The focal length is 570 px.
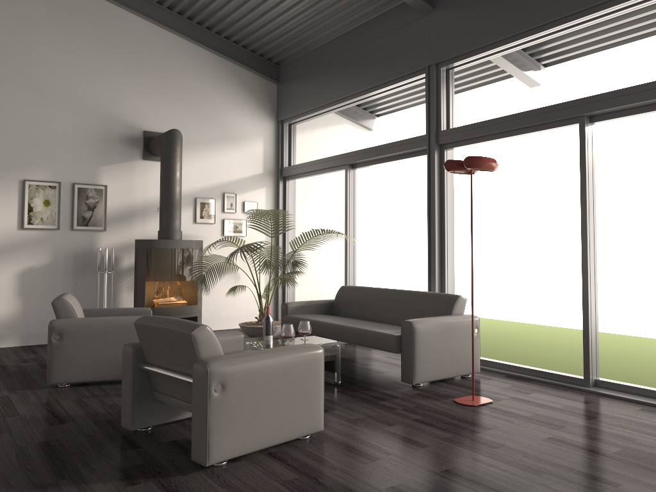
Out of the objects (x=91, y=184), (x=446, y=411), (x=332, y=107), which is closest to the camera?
(x=446, y=411)

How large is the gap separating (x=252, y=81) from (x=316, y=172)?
1.77 meters

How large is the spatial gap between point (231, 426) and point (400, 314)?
9.59 ft

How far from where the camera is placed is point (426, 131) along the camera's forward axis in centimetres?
607

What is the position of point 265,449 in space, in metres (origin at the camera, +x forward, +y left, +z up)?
(3.14, 0.35, -1.25)

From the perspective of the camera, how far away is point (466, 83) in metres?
7.93

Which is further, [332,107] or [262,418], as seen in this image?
[332,107]

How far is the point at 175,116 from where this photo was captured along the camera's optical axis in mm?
7712

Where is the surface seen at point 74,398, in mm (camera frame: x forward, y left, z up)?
(4225, 1886, -1296)

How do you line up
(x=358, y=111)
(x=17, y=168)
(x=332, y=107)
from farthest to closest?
(x=358, y=111), (x=332, y=107), (x=17, y=168)

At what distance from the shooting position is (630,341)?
7.03 meters

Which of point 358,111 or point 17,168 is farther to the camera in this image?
point 358,111

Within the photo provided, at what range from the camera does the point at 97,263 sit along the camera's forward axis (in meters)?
6.71

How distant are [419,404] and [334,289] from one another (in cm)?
508

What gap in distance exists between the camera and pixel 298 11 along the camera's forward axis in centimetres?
708

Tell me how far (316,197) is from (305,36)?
2529 millimetres

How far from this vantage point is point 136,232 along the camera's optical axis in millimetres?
7341

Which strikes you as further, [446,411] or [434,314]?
[434,314]

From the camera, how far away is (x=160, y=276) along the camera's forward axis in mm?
6785

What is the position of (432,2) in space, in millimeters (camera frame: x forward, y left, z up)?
(6000, -1100, 2344)

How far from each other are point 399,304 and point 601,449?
2627 millimetres

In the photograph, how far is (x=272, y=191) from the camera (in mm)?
8532

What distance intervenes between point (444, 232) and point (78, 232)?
14.4 ft
